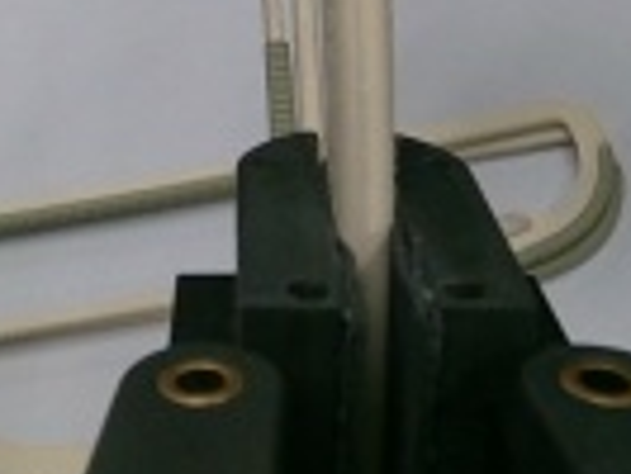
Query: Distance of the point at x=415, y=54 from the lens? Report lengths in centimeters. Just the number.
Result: 45.5
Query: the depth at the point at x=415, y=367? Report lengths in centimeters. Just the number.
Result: 8.4
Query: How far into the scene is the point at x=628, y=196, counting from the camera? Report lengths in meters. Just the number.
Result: 0.404
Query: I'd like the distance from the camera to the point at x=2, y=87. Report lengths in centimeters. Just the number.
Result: 42.5
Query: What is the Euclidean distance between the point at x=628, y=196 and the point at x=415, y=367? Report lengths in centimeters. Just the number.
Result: 34.0
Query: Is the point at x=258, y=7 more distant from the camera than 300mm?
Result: Yes.
